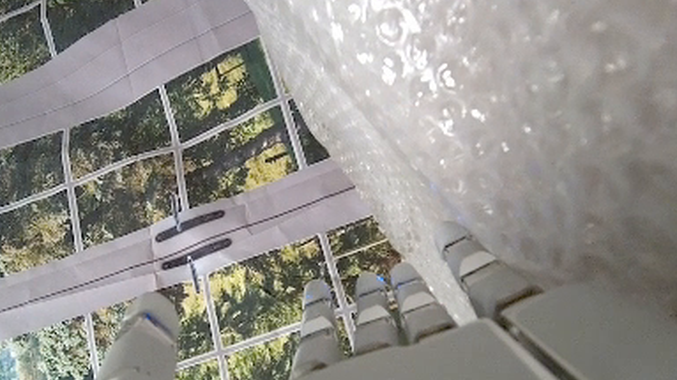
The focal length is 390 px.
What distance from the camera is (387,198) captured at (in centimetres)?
28.5

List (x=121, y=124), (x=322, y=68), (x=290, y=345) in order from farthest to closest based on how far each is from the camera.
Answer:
(x=121, y=124)
(x=290, y=345)
(x=322, y=68)

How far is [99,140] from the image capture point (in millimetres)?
676

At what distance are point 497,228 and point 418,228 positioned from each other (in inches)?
5.27

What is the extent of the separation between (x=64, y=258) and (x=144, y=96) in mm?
295

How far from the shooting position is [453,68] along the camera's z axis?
4.76 inches

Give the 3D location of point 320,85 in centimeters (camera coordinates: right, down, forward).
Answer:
(-1.2, -5.6, 24.4)

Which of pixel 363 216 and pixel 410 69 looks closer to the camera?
pixel 410 69

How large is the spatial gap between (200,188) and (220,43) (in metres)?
0.24

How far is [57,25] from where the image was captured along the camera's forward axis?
2.497 feet

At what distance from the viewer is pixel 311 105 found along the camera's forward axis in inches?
11.73

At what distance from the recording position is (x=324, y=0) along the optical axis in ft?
0.47

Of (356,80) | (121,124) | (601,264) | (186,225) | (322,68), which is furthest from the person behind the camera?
(121,124)

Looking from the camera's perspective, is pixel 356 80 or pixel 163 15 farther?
pixel 163 15

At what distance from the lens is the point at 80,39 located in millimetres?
744

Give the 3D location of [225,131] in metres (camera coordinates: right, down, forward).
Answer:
(-0.194, -0.088, 0.662)

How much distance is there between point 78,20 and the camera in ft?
2.48

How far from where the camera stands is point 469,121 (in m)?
0.12

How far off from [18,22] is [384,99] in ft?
3.15

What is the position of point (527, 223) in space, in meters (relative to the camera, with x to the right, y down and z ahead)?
(0.056, 0.010, 0.126)

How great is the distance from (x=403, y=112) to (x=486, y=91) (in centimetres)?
3.4

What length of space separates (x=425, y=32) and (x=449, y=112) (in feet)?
0.07

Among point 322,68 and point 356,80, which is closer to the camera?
point 356,80
